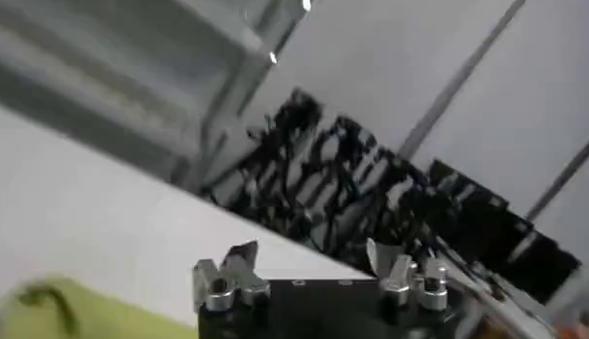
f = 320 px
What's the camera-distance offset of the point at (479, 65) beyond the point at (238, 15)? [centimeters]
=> by 58.7 centimetres
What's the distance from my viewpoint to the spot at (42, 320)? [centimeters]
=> 22.6 centimetres.
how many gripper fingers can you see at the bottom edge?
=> two
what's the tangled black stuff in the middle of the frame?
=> looks like a bunch of black cables or equipment, too blurry to be sure
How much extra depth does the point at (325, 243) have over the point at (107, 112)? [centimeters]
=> 58.8 centimetres farther.
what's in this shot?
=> A blurry, tilted view over a white surface with a yellow-green item at lower left, a jumble of black cables or equipment behind it, and the gripper at the bottom.
